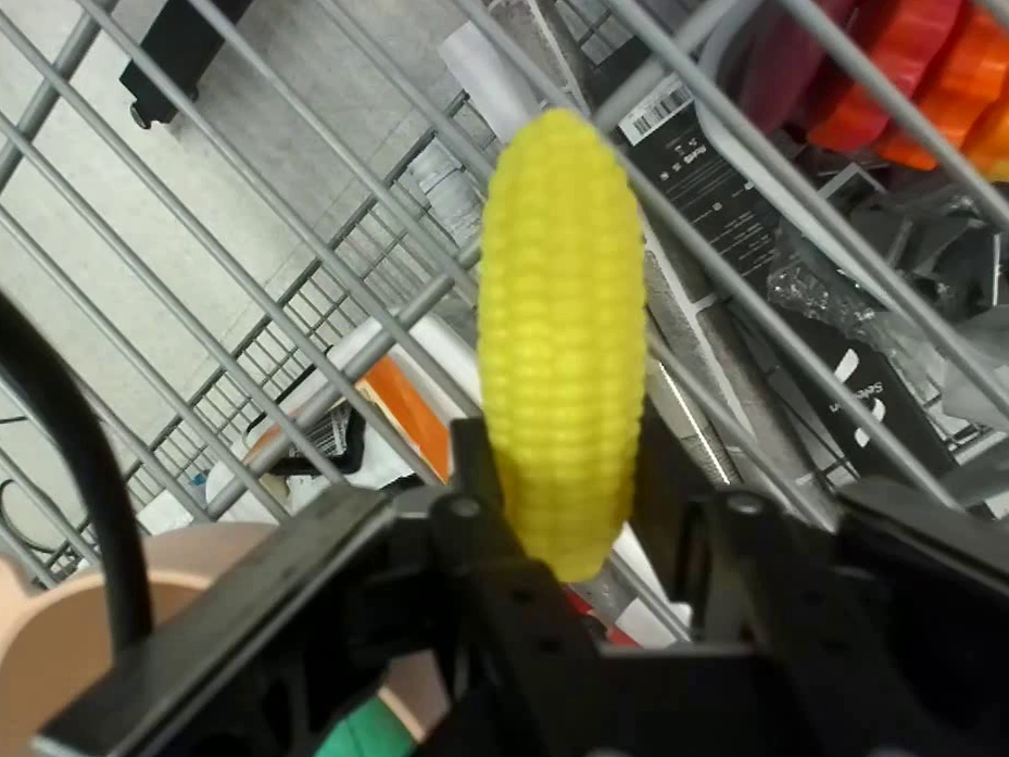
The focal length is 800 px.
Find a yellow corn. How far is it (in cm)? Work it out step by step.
Pixel: (563, 324)
Opposite edges: (477, 350), (646, 340)
Size in pixels = √((646 - 477)² + (350 - 340)²) = 169 px
Physical size ≈ 3.2 cm
Depth = focal length × physical size / size in pixels = 800 × 3.2 / 169 = 15.1 cm
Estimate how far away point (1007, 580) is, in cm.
10.7
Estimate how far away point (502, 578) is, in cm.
10.0
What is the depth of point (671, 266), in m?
0.660
